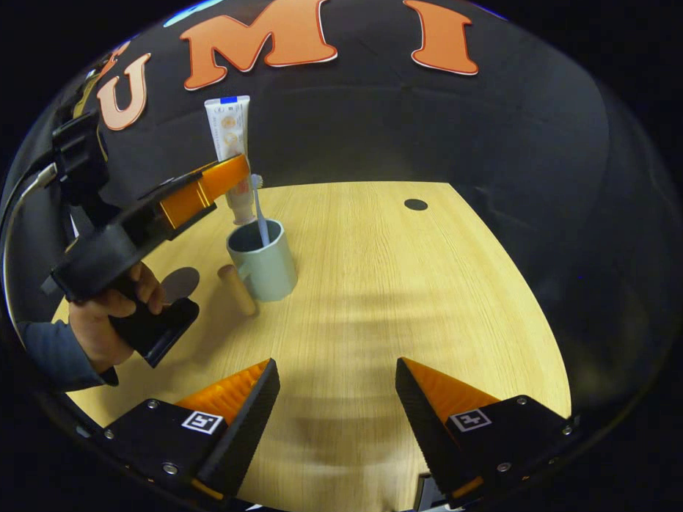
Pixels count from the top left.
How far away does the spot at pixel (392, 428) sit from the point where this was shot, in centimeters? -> 16.0 centimeters
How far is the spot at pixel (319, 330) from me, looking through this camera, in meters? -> 0.257 meters
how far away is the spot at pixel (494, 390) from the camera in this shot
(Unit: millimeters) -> 173 millimeters
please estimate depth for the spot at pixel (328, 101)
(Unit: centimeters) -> 40.4 centimeters
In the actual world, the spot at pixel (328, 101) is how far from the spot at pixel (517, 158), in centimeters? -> 49.1 centimeters
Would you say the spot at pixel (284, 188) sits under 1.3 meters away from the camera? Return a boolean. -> true
